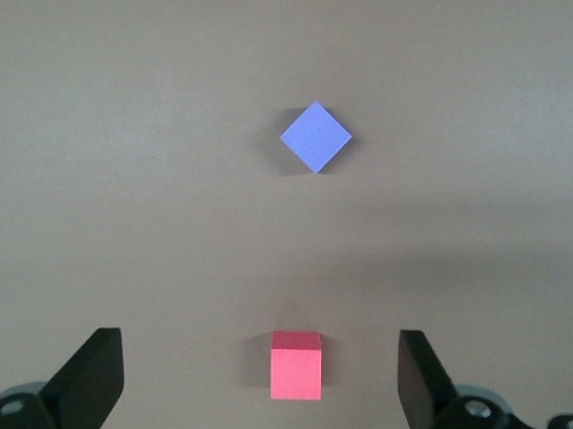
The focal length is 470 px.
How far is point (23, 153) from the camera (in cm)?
60.1
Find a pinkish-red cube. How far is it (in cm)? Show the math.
Pixel: (294, 353)
Edges: (295, 332), (295, 399)
Span in the image = 399 − 332 = 67 px
Real span ≈ 7.7 cm
Depth = focal length × real span ÷ span in the image = 470 × 7.7 ÷ 67 = 54.0 cm
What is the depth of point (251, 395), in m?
0.617
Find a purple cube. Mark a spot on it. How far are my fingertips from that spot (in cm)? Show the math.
Where the fingertips would meet: pixel (260, 357), depth ≈ 16.4 cm
Purple cube: pixel (316, 137), depth ≈ 54.8 cm
Forward = object depth − fingertip depth = 54.8 − 16.4 = 38.4 cm
Right of the fingertips ≈ 4.2 cm
Down from the fingertips ≈ -11.1 cm
Straight-line distance = √(forward² + right² + down²) = √(38.4² + 4.2² + (-11.1)²) = 40.2 cm
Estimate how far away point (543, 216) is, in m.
0.610
